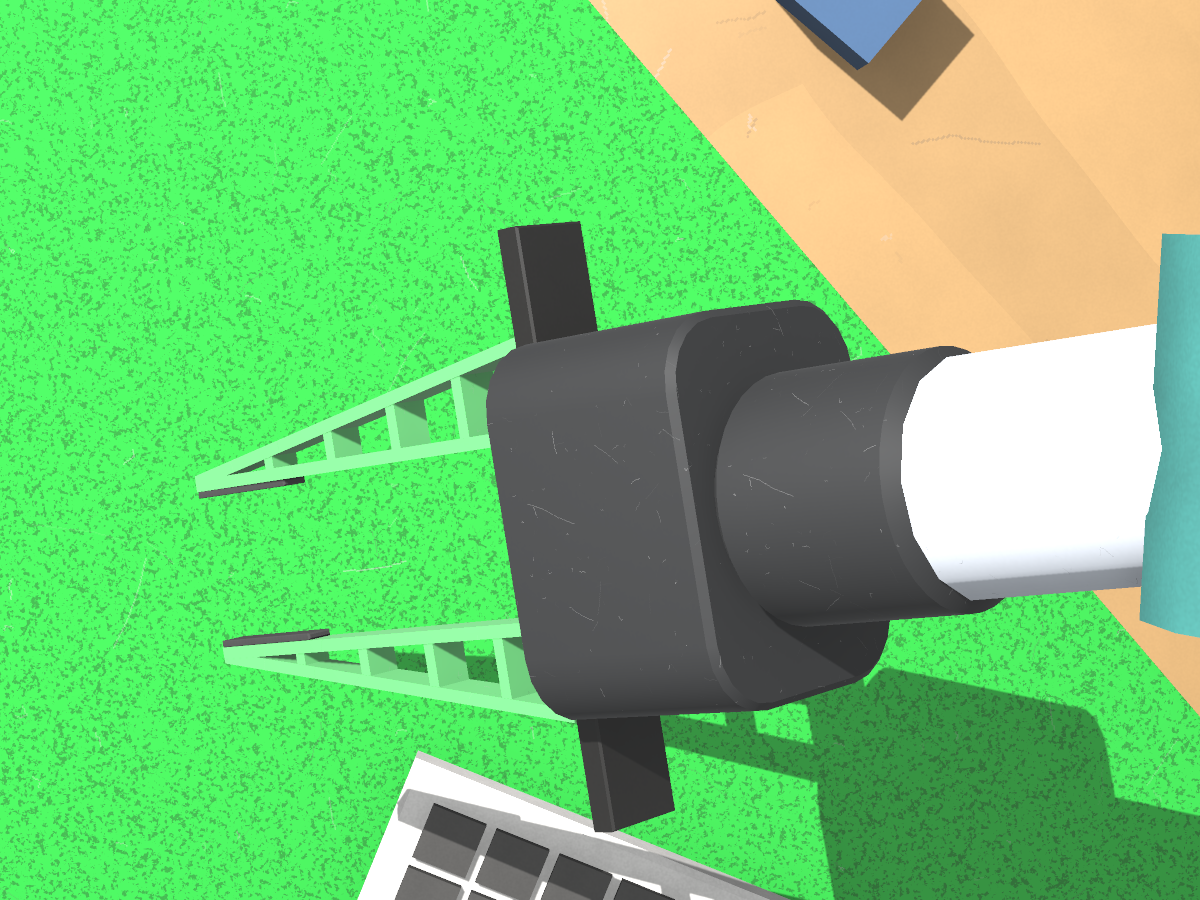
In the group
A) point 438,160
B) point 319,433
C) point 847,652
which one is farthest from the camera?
point 438,160

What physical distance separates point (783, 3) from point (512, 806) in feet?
0.772

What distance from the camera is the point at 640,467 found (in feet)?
1.573

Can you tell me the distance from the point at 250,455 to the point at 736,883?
0.215 metres

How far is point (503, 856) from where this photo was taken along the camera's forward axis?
2.343ft

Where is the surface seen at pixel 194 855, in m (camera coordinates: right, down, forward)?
(-0.116, 0.116, 0.732)

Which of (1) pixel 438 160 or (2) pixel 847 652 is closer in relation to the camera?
(2) pixel 847 652

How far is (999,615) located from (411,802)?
0.174 metres

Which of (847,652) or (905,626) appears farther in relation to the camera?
(905,626)

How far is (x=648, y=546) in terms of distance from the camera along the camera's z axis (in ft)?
1.576

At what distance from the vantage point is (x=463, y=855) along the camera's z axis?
28.12 inches

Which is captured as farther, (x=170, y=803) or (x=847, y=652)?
(x=170, y=803)

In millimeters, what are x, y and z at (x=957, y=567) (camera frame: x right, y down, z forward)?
(63, 21, 449)

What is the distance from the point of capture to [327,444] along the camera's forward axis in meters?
0.574

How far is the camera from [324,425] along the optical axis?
0.574m

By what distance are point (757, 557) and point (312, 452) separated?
27.5cm

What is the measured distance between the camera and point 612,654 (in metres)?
0.490

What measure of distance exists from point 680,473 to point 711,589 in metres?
0.022

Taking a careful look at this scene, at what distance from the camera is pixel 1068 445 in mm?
425

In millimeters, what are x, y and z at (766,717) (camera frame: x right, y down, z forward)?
(47, 76, 728)

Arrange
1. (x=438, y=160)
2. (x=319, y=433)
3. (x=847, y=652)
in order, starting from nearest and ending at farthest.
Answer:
(x=847, y=652), (x=319, y=433), (x=438, y=160)

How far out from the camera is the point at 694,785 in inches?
28.73
